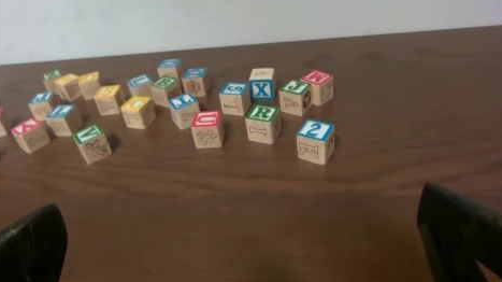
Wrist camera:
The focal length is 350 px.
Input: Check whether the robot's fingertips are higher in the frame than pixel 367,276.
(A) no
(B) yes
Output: (B) yes
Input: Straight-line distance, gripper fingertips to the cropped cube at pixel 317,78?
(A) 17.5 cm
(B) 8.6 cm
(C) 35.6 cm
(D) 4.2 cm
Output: (C) 35.6 cm
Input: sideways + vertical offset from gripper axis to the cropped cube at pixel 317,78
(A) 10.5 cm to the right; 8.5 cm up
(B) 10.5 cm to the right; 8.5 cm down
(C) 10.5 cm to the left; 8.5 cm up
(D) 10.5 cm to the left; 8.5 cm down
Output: (B) 10.5 cm to the right; 8.5 cm down
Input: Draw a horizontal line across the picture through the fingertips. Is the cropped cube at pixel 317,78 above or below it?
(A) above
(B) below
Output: (A) above
